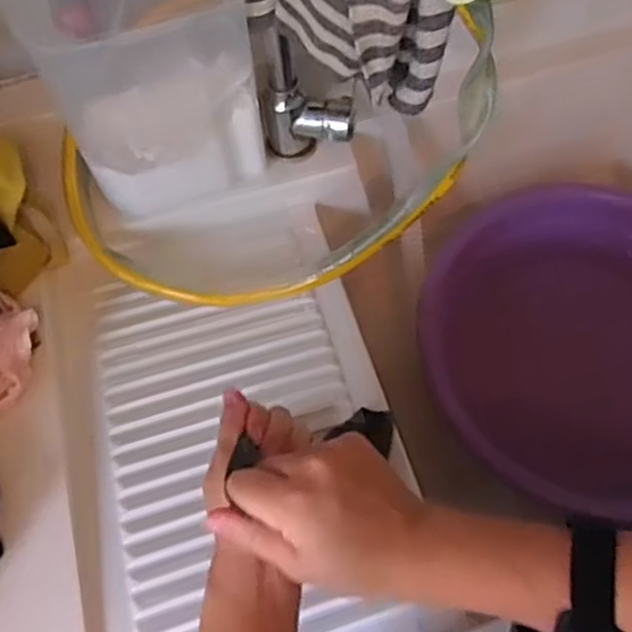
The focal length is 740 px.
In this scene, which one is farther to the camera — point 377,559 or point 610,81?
point 610,81

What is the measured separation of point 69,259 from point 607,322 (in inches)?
20.27

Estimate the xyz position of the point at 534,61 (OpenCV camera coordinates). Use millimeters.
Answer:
(257, -299, 824)

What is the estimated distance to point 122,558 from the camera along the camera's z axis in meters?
0.562

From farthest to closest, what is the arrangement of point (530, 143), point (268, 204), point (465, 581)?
point (530, 143) → point (268, 204) → point (465, 581)

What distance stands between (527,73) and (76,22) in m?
0.514

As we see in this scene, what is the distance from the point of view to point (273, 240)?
692 mm

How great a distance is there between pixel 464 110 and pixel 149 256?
12.42 inches

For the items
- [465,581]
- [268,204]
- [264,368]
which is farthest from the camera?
[268,204]

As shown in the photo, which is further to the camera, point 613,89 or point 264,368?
point 613,89

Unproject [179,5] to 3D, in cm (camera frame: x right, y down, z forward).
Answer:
(-12.0, -27.3, 63.2)

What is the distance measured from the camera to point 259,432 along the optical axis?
0.474 m

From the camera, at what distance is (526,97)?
33.48 inches

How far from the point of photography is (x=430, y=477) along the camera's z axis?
80.5 centimetres

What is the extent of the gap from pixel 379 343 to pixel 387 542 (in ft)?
1.494

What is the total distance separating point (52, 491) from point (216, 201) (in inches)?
10.92

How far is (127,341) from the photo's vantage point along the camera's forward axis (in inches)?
25.12

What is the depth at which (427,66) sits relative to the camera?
512mm

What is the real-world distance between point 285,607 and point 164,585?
6.55 inches

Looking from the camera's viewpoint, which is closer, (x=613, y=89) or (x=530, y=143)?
(x=613, y=89)

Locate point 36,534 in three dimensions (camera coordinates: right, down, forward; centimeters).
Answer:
(-19.7, 15.4, 56.4)

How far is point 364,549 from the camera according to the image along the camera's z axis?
0.398 m

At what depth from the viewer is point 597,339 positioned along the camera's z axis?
718 millimetres
